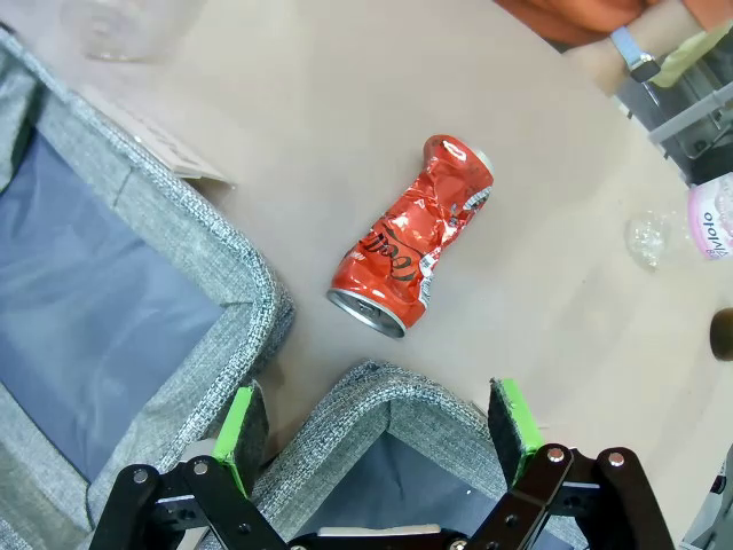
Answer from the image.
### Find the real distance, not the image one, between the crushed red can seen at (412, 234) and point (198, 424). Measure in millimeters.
155 millimeters

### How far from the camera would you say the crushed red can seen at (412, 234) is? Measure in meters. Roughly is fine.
0.24 meters

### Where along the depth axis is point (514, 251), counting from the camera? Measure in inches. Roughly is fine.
11 inches

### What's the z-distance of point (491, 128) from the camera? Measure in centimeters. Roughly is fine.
29 centimeters

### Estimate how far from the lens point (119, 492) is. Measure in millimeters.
77 millimeters

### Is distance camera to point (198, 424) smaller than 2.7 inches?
no

